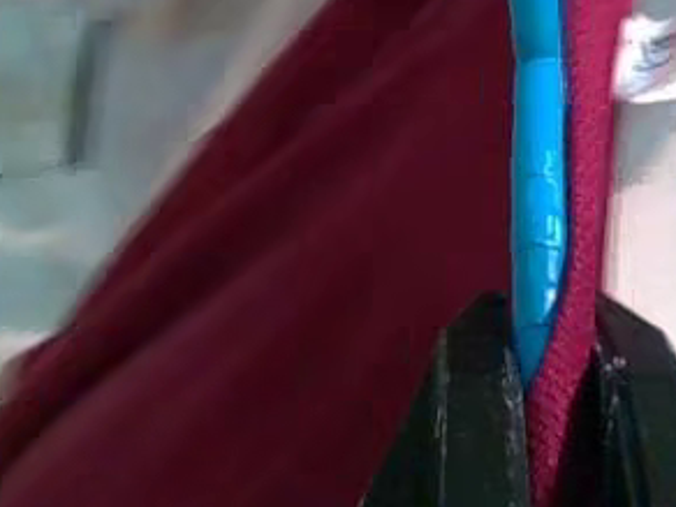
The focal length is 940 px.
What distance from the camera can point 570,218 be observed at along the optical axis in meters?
0.09

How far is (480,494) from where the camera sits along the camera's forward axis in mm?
70

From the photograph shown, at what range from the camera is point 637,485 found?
0.07 meters

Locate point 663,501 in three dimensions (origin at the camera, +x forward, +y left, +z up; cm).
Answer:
(6.9, -2.5, -1.9)

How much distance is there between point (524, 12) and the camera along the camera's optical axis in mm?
96

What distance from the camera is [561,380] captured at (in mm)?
81

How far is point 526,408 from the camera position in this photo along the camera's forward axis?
0.265 feet

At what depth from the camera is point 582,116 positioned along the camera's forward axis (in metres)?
0.09

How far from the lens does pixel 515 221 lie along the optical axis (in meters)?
0.09

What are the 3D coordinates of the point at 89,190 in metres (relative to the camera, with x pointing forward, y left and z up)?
(0.978, 0.248, 0.065)

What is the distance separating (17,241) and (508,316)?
90.8cm

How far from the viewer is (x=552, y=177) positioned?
8.7cm

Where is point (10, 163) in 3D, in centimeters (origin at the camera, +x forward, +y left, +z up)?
(96.2, 32.0, 9.1)
